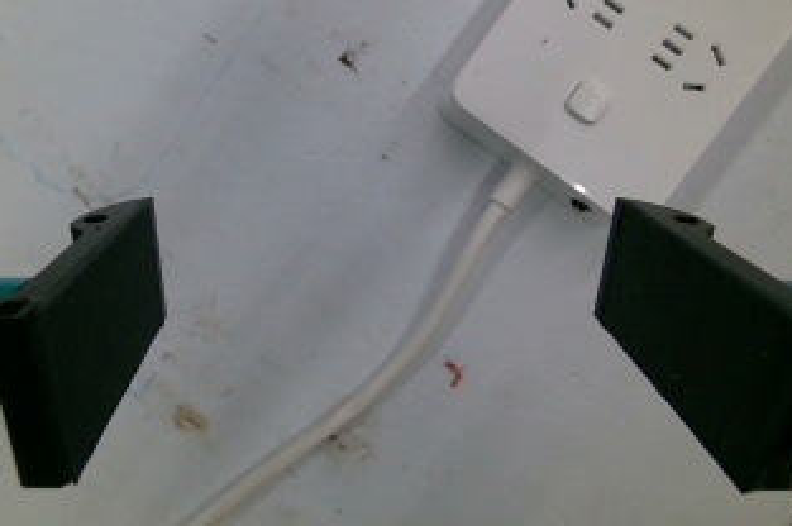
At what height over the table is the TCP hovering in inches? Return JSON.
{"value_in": 4.5}
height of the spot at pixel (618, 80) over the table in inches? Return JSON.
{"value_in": 1.1}
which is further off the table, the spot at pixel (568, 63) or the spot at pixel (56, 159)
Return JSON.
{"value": "spot at pixel (568, 63)"}
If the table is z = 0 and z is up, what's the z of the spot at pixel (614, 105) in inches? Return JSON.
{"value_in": 1.1}
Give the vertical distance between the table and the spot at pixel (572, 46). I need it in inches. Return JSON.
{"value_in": 1.1}
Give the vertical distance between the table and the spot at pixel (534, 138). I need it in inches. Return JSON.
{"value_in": 1.1}
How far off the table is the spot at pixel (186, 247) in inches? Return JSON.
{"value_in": 0.0}
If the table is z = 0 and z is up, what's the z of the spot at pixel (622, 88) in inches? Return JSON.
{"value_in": 1.1}
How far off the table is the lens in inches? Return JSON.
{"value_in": 8.9}
